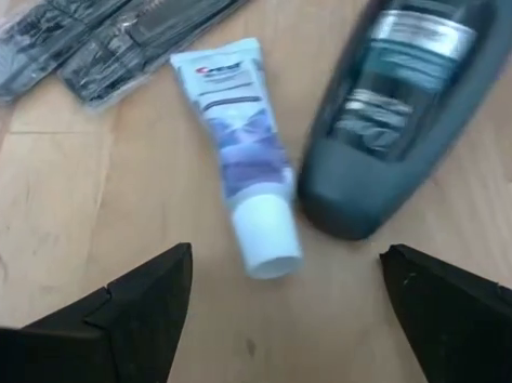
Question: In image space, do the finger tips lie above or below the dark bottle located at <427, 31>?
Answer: below

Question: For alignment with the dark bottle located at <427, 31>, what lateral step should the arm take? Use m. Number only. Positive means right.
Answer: 0.036

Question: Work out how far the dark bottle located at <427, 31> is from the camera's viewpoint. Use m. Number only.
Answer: 0.093

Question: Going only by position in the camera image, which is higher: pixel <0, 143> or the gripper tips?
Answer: pixel <0, 143>

